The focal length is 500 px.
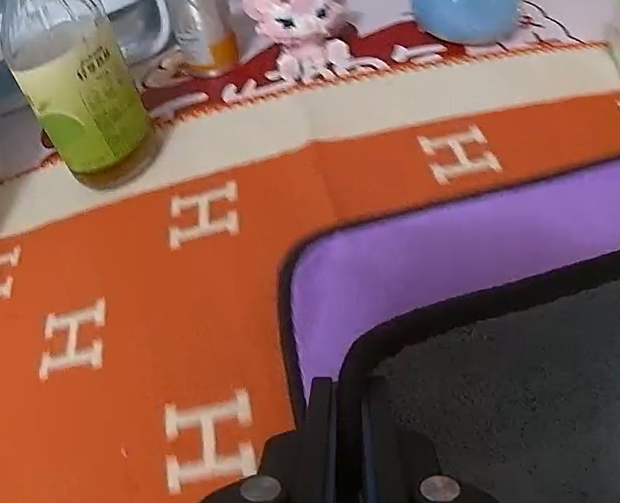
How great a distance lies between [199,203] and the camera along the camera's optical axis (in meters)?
0.322

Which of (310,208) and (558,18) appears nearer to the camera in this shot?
(310,208)

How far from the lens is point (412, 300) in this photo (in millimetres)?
249

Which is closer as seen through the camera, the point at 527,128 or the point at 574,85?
the point at 527,128

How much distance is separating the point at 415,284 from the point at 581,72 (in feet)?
0.870

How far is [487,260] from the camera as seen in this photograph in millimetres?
256

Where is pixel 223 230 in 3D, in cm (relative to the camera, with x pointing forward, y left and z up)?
(30.5, 5.3, 1.3)

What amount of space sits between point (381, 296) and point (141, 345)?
0.136 m

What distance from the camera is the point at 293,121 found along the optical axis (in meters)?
0.358

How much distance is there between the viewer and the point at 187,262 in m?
0.294

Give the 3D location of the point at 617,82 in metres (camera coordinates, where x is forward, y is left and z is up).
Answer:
(0.344, -0.259, 0.147)

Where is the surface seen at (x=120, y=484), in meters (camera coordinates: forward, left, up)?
(0.218, 0.097, -0.116)

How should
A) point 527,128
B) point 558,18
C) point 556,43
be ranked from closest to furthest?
point 527,128 < point 556,43 < point 558,18

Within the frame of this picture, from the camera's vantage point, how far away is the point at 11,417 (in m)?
0.247

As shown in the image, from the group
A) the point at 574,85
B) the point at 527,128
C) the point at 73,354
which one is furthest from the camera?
the point at 574,85

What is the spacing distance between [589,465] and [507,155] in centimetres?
21.8

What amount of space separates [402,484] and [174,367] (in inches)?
7.89

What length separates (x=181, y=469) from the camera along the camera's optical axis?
0.719 feet

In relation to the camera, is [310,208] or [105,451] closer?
[105,451]

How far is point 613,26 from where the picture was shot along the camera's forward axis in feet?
1.165

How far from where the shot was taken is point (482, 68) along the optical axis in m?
0.371

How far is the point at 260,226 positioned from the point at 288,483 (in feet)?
0.762

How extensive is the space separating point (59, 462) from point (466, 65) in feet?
1.331
